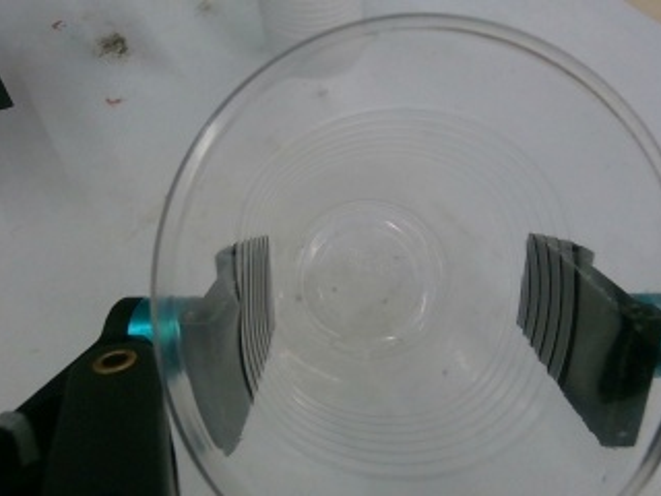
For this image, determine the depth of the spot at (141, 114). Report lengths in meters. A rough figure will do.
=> About 0.30m.
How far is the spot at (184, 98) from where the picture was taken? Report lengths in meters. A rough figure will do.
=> About 0.30m.
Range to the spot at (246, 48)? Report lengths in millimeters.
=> About 321mm.
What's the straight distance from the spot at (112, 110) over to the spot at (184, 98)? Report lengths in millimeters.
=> About 47mm.
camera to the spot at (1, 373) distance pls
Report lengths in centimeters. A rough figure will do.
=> About 22cm.
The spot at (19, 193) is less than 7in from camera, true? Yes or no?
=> No.
